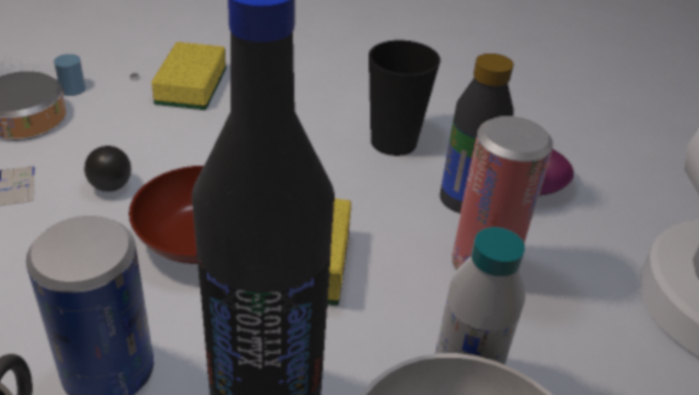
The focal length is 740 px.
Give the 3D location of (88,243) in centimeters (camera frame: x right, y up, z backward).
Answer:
(-16.0, -2.8, -44.4)

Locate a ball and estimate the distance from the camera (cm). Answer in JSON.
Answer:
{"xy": [107, 168], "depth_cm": 63.9}

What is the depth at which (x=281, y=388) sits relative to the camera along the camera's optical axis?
443mm

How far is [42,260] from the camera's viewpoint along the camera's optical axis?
0.430 meters

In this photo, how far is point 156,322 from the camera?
55.6 centimetres

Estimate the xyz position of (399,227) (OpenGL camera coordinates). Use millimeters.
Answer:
(43, -26, -658)

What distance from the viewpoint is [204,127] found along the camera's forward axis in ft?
2.481

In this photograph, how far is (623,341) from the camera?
57.7 cm

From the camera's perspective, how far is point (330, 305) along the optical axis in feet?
1.906

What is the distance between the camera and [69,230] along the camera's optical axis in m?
0.452

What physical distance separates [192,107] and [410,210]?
0.873 feet

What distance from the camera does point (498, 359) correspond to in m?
0.497

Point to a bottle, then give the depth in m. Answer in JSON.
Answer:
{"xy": [485, 298], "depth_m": 0.463}
